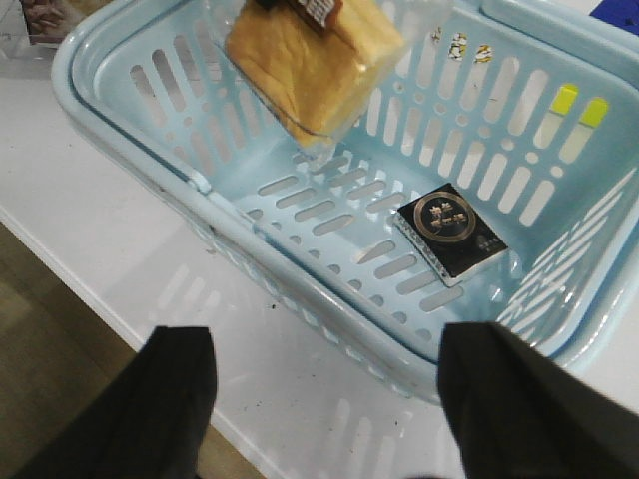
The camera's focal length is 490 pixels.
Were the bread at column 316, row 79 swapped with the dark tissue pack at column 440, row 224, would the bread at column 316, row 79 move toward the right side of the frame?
Yes.
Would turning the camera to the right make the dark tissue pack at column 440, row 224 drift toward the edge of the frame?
No.
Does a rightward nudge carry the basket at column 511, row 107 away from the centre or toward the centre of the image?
Away from the centre.
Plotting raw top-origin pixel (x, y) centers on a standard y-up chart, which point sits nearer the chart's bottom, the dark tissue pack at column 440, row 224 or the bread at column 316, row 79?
The bread.
